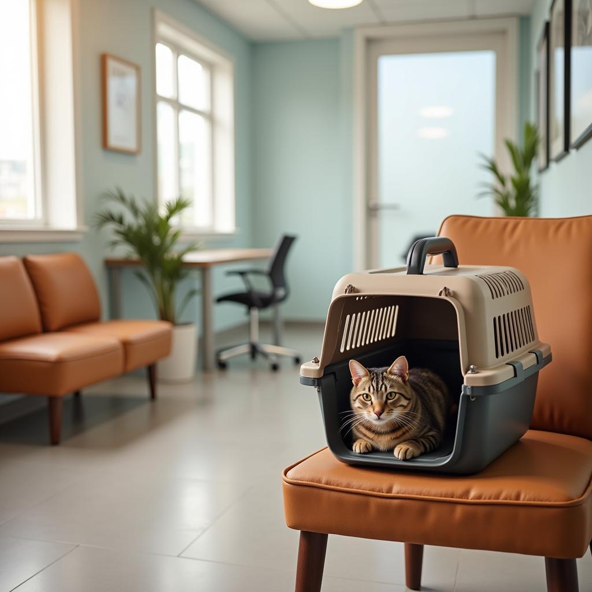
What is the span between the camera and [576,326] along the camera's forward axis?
1660 mm

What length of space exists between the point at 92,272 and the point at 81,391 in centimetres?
80

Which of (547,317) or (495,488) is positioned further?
(547,317)

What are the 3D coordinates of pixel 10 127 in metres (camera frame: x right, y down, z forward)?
(-1.65, -0.97, 4.16)

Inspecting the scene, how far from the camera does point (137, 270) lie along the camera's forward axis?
4852 millimetres

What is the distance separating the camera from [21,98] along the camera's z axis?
4.23 meters

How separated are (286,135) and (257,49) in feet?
3.04

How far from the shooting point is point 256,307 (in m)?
5.12

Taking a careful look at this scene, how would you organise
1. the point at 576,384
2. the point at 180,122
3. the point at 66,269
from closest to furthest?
the point at 576,384 < the point at 66,269 < the point at 180,122

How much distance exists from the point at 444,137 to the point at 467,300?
574cm

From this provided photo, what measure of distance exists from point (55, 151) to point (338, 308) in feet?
11.3

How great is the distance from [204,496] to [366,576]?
815 millimetres

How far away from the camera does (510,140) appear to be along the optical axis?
21.1 ft

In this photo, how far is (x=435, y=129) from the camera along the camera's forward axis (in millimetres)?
6738

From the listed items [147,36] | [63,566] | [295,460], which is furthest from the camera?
[147,36]

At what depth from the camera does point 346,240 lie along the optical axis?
6.98 meters

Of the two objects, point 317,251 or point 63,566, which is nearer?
point 63,566

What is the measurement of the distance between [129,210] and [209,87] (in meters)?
2.29

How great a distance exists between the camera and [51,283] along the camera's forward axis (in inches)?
152

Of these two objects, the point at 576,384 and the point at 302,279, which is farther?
the point at 302,279

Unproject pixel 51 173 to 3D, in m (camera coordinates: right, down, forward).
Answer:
(-1.49, -0.74, 4.37)

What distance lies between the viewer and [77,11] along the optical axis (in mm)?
4277

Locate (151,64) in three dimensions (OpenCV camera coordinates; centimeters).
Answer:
(-106, -171, 530)
